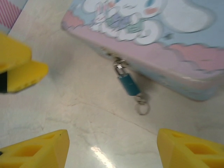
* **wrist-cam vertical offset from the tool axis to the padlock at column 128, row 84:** up: 0.7 centimetres
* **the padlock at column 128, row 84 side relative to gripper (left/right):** right
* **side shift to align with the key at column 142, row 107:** right: 3.6 centimetres
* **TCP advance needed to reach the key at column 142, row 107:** 6.7 centimetres
